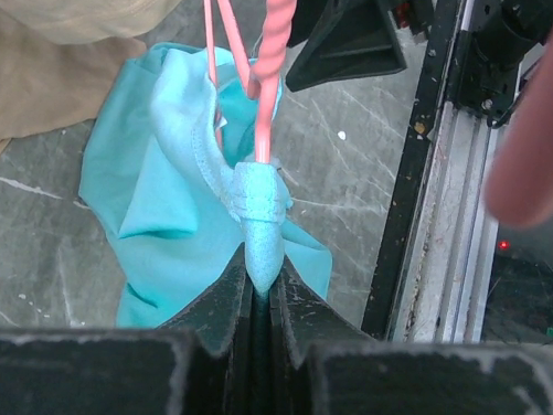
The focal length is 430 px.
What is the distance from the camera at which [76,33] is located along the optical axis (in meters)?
0.304

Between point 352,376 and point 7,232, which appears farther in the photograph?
point 7,232

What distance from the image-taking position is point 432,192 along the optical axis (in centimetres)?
49.3

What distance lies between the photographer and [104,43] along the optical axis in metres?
0.474

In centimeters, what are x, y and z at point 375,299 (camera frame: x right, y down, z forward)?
(10.5, 9.8, 46.3)

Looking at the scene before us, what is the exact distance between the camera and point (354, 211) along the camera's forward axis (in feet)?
1.549

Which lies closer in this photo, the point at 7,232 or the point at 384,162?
the point at 7,232

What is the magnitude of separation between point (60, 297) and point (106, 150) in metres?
0.148

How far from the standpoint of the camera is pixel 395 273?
1.567 feet

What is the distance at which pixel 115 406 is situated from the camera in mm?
31

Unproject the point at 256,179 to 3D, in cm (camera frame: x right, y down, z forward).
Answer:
(-0.5, -0.7, 10.6)

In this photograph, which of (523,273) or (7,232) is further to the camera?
(523,273)

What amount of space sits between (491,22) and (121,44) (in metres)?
0.429

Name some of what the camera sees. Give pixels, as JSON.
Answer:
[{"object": "pink hanger", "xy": [270, 54]}, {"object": "t-shirt", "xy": [174, 192]}]

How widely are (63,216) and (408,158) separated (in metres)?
0.389

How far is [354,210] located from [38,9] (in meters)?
0.339

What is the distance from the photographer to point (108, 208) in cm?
39.0

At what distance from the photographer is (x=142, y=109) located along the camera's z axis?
42.1 cm
